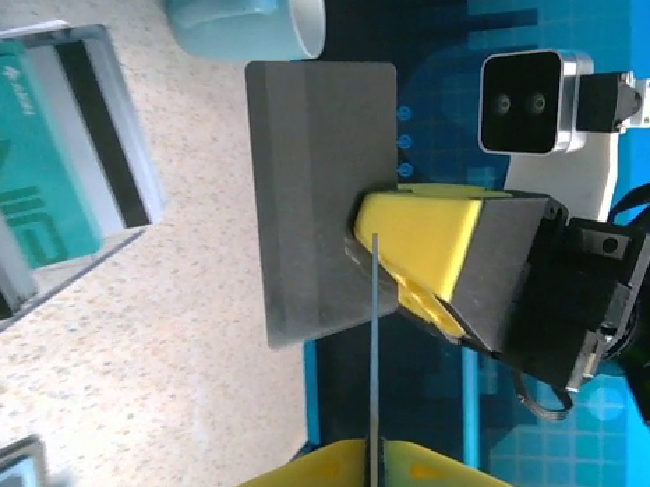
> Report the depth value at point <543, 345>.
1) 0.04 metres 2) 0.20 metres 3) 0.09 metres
2
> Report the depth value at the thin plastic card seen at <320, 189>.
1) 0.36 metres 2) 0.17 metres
2
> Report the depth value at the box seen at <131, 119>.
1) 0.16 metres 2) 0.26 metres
2
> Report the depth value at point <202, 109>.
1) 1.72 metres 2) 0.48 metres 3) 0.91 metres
2
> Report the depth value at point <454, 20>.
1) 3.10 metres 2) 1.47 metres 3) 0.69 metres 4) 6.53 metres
3
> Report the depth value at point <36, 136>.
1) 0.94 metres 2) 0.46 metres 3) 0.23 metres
3
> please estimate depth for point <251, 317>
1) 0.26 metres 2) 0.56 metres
2
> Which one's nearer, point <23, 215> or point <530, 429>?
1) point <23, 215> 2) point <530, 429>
1
